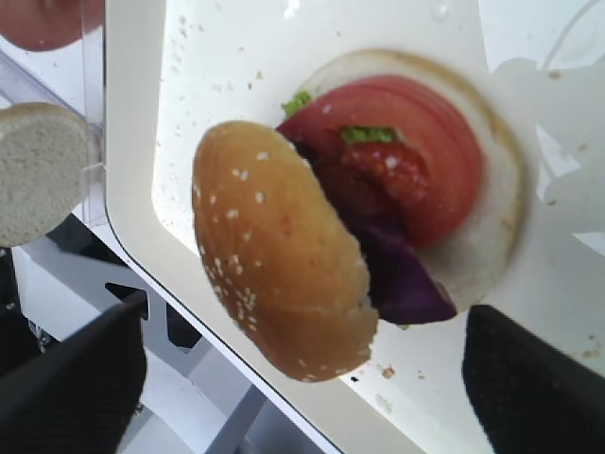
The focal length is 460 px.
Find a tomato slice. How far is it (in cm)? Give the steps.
Location: (427, 172)
Opposite edges: (325, 93), (472, 205)
Size in the image = √((472 - 325)² + (205 - 93)²) = 185 px
True size ≈ 5.5 cm
Depth = focal length × true size / size in the image = 460 × 5.5 / 185 = 13.7 cm
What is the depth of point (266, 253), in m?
0.120
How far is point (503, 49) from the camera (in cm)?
13.2
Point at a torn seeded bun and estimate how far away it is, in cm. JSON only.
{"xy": [285, 265], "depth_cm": 11.8}
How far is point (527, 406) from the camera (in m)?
0.090
